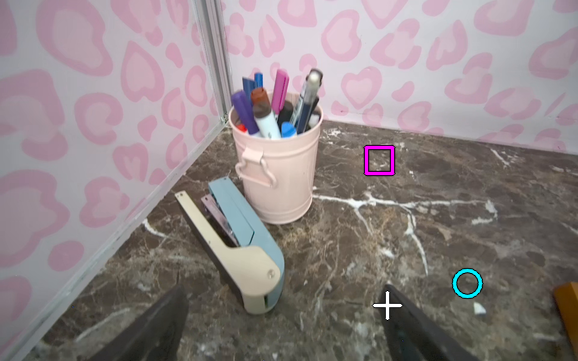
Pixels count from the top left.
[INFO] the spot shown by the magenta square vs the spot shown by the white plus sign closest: spot shown by the white plus sign
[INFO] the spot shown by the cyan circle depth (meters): 0.199
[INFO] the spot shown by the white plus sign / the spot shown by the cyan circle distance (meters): 0.184
